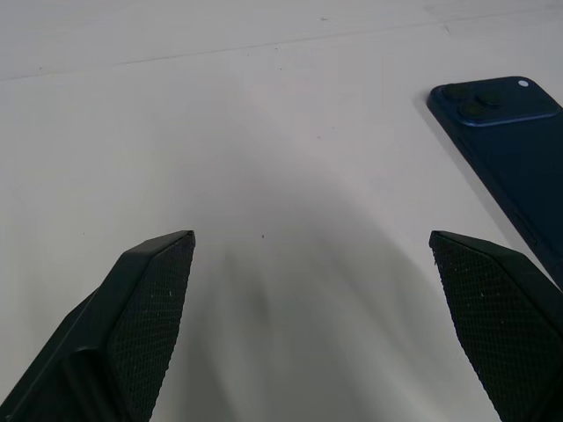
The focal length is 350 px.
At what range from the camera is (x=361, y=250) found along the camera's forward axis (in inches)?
5.81

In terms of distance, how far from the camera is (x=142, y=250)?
0.08m

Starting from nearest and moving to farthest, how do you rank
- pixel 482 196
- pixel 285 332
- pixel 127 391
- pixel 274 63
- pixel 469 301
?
1. pixel 127 391
2. pixel 469 301
3. pixel 285 332
4. pixel 482 196
5. pixel 274 63

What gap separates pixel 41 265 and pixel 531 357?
6.47 inches

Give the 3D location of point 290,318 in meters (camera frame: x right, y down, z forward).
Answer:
(0.004, 0.040, 0.131)

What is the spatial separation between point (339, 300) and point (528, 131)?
0.490 feet

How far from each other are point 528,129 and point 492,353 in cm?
16.8

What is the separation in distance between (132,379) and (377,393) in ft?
0.28

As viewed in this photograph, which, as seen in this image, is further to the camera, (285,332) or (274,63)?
(274,63)

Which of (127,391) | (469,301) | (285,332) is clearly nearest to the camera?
(127,391)

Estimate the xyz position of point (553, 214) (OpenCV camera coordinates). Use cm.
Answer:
(12.6, 0.1, 15.7)

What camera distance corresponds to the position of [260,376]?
0.12 m

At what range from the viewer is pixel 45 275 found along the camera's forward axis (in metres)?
0.14

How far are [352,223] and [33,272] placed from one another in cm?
13.5

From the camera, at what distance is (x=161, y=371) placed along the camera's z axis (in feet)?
0.25

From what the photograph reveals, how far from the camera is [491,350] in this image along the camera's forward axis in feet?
0.24

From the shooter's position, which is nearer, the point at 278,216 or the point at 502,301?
the point at 502,301

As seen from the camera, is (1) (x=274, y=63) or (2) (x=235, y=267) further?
(1) (x=274, y=63)

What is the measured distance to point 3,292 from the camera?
0.439 feet

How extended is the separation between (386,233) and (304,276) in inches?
1.69

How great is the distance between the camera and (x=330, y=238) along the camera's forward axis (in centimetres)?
15.1

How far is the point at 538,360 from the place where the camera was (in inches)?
2.37

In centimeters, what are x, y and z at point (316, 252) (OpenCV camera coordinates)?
(1.5, 1.7, 14.7)
